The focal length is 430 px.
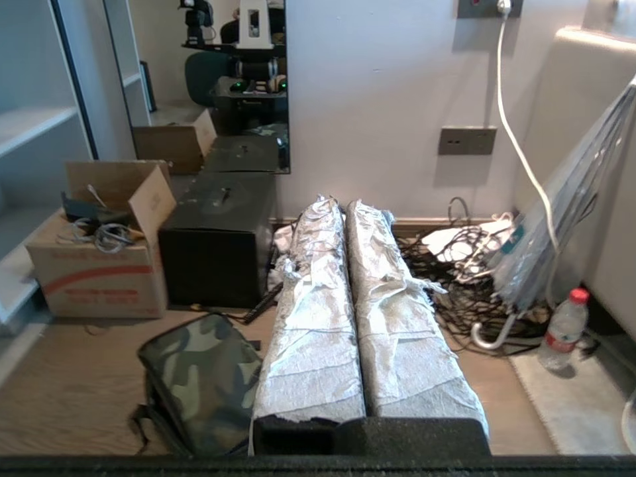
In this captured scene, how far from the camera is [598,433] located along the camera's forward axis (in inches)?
34.98

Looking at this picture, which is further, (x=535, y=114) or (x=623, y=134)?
(x=535, y=114)

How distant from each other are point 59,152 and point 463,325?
1323 mm

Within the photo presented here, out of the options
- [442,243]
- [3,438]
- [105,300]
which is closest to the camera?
[3,438]

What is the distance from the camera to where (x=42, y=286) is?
108.8cm

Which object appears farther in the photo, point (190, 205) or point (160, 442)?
point (190, 205)

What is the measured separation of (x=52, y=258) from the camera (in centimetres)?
104.4

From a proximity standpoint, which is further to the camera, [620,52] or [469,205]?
[469,205]

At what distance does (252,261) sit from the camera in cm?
110.2

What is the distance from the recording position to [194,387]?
74.8 cm

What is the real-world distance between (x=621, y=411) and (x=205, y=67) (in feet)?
8.26

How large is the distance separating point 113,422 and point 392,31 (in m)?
1.20

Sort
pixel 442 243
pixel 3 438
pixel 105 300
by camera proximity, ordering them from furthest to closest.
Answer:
pixel 442 243 > pixel 105 300 > pixel 3 438

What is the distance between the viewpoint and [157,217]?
1100 mm

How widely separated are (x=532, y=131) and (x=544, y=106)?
89 mm

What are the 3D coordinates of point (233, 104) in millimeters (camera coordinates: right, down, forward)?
(-466, -734, 2350)

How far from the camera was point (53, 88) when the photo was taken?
123.9cm

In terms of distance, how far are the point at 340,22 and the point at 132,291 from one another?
36.17 inches

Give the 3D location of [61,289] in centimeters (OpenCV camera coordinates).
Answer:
(-66.5, 13.1, 109.0)

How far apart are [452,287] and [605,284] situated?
375 millimetres

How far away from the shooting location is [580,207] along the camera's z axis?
3.070ft

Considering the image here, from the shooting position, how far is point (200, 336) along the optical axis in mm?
852

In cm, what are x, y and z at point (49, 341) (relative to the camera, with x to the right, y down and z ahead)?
(-68.5, 26.2, 107.1)
